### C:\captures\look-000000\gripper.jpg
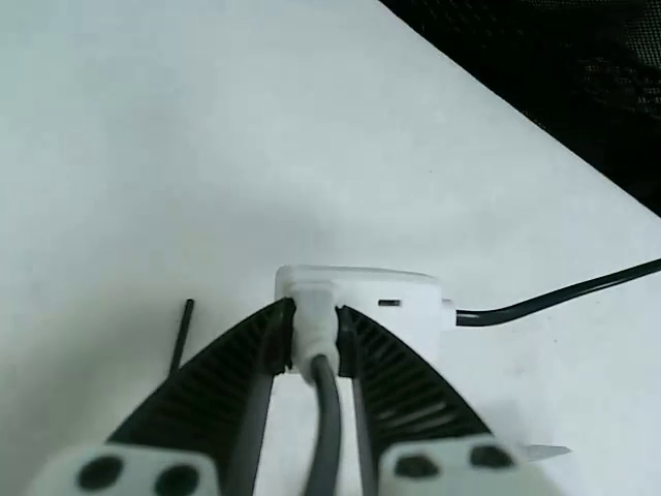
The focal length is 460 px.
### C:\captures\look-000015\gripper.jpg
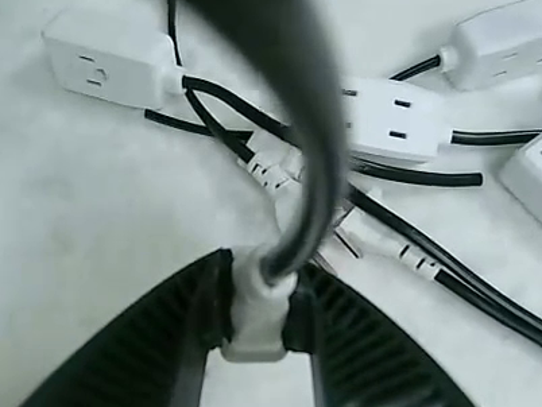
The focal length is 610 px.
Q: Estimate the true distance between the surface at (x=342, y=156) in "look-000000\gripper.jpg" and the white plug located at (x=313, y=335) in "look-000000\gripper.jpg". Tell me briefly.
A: About 15.3 cm.
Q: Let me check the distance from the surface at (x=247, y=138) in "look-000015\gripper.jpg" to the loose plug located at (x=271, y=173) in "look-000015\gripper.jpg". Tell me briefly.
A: Straight line: 3.0 cm.
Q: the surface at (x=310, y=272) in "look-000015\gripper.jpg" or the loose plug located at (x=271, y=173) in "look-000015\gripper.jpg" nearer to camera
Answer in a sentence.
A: The surface at (x=310, y=272) in "look-000015\gripper.jpg" sits closer.
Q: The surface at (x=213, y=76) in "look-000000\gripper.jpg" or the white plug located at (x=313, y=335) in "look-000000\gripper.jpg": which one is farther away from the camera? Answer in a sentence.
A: The surface at (x=213, y=76) in "look-000000\gripper.jpg" is further.
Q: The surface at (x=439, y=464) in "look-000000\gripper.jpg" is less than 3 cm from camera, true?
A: no
